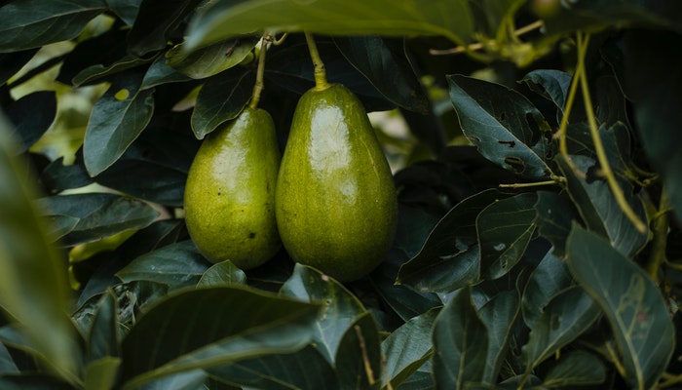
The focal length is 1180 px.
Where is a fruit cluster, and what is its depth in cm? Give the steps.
Pixel: (295, 189)
Edge pixels: (184, 199), (391, 181)
Size in the image = √((391 - 184)² + (199 - 181)²) = 208 px
Real size ≈ 13.7 cm
Depth = focal length × real size / size in the image = 1180 × 13.7 / 208 = 77.7 cm
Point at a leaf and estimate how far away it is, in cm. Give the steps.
Pixel: (96, 214)
Edge pixels: (40, 209), (157, 215)
Size in the image = √((157 - 40)² + (215 - 209)²) = 117 px
Real size ≈ 8.7 cm
Depth = focal length × real size / size in the image = 1180 × 8.7 / 117 = 87.7 cm
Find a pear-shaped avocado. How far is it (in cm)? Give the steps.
Pixel: (335, 187)
Edge pixels: (325, 90), (343, 281)
Size in the image = √((343 - 325)² + (281 - 90)²) = 192 px
Real size ≈ 12.5 cm
Depth = focal length × real size / size in the image = 1180 × 12.5 / 192 = 76.8 cm
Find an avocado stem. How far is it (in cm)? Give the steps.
Pixel: (260, 71)
Edge pixels: (253, 108), (267, 33)
Size in the image = √((267 - 253)² + (108 - 33)²) = 76 px
Real size ≈ 5.3 cm
Depth = focal length × real size / size in the image = 1180 × 5.3 / 76 = 82.3 cm
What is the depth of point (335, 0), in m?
0.562
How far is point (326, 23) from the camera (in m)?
0.566
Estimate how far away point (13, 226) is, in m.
0.474
